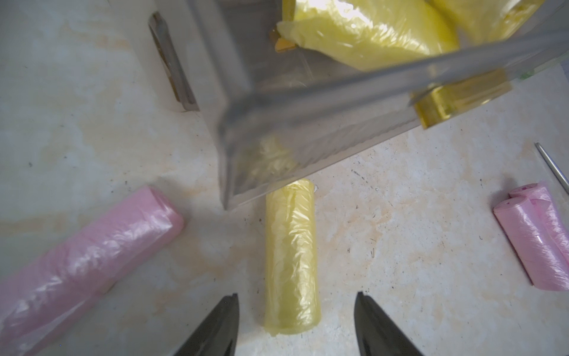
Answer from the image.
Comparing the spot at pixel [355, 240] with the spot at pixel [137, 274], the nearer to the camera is the spot at pixel [137, 274].
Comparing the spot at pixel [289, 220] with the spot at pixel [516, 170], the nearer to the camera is the spot at pixel [289, 220].
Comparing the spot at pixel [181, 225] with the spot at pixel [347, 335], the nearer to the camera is the spot at pixel [181, 225].
